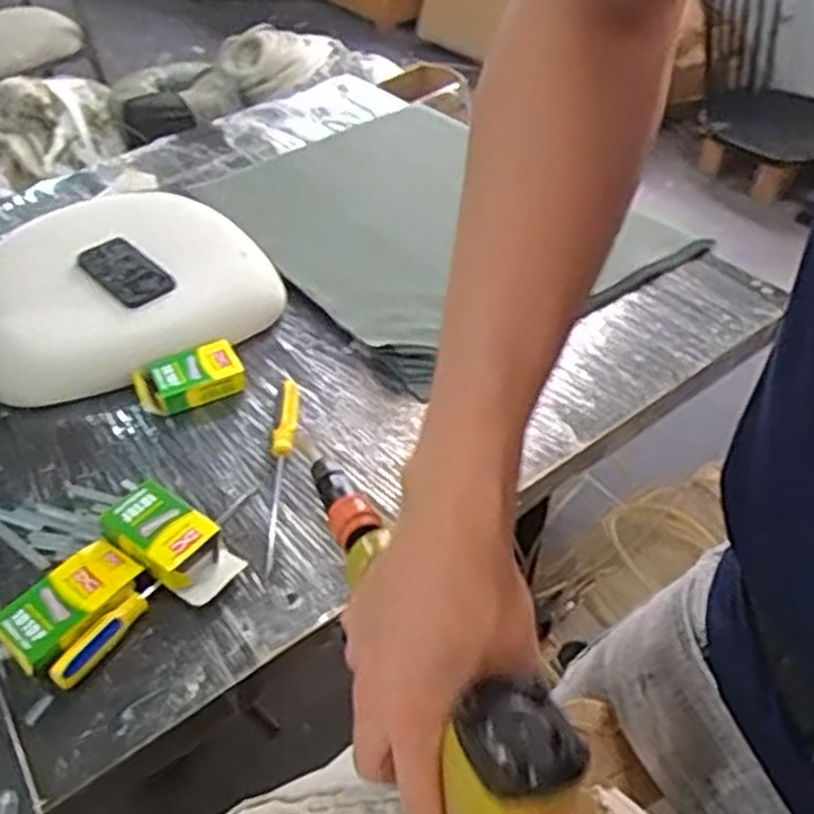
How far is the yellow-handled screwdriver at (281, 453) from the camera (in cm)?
98.6
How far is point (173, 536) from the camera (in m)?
0.87
